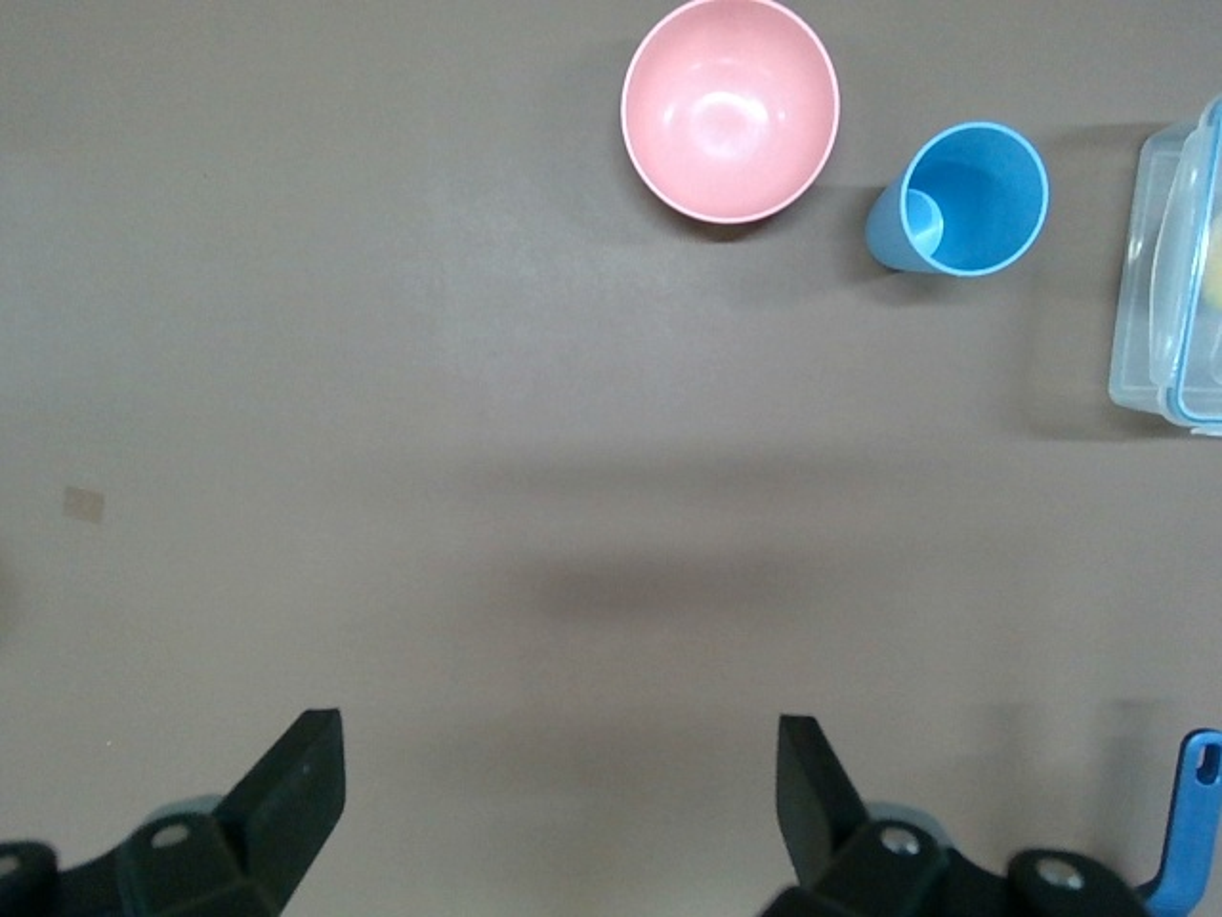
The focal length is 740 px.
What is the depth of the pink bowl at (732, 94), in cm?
45.6
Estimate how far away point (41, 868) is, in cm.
10.2
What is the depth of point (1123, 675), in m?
0.557
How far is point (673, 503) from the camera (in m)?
0.542
